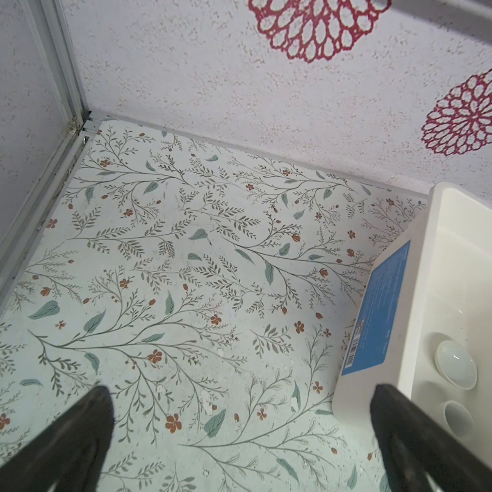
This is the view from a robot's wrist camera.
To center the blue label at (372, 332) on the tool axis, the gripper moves 7 inches right and 7 inches down.
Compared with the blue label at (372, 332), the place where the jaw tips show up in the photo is lower.
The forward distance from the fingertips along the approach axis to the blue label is 8 inches.
